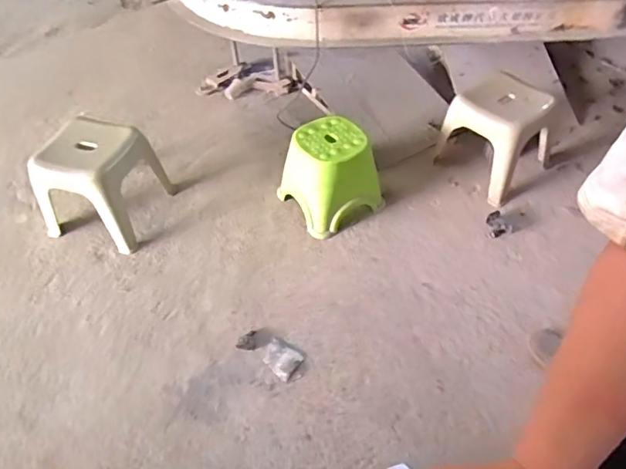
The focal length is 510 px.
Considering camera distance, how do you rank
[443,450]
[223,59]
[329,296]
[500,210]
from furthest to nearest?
[223,59], [500,210], [329,296], [443,450]

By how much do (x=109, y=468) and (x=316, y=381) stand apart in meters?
0.56

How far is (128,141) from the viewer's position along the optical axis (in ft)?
5.33

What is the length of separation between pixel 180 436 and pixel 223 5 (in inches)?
51.54

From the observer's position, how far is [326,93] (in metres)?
2.02

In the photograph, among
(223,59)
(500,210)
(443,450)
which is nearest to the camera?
(443,450)

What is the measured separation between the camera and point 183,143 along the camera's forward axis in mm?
2075

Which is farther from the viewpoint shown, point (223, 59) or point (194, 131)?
point (223, 59)

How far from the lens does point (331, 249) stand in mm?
1707

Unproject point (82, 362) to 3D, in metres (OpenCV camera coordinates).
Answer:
(-0.645, 0.357, 1.441)

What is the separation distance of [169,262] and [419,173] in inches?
38.64

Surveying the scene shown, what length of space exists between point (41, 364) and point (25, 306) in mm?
224

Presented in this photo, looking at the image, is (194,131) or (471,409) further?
(194,131)

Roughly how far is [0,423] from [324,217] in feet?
3.53

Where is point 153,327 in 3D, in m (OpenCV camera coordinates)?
(-0.474, 0.276, 1.523)

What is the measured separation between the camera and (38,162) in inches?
61.06

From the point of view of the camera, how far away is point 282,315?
1.55 m

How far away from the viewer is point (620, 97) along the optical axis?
6.883 ft

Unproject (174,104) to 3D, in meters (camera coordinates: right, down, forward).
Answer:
(-0.622, -0.583, 2.299)

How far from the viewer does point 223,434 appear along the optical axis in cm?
131.5

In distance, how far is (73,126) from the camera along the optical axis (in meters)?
1.59

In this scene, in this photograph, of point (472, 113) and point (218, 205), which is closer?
point (472, 113)

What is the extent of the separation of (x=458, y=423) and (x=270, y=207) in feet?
3.25
